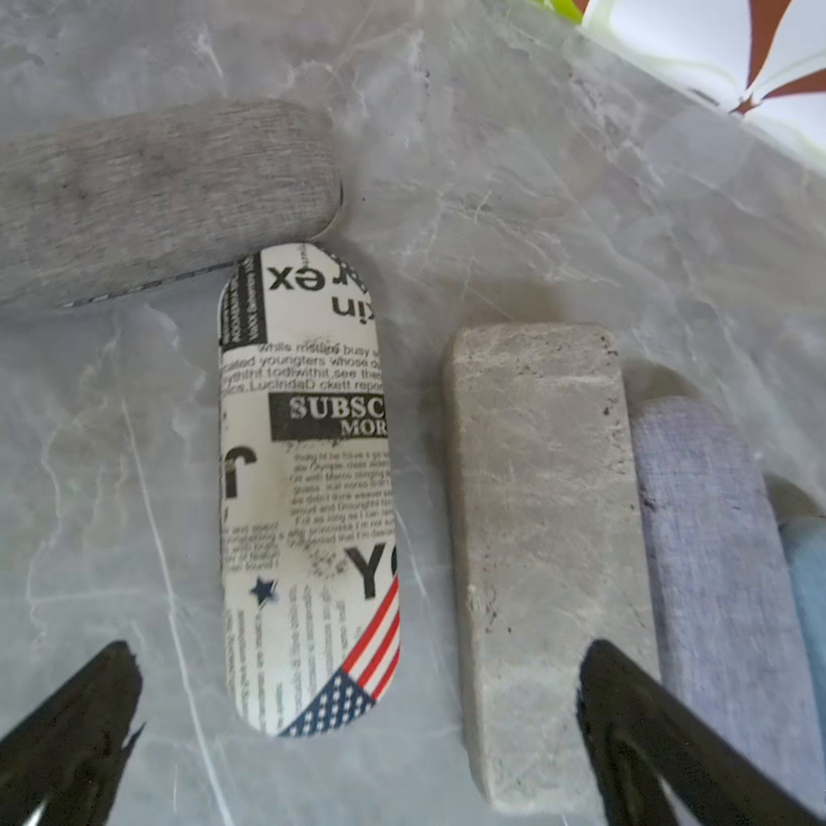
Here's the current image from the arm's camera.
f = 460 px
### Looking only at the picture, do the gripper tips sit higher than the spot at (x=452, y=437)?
no

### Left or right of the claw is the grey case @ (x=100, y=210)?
left

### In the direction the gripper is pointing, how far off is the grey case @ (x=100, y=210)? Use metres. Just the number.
0.115

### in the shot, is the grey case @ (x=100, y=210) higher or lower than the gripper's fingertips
higher

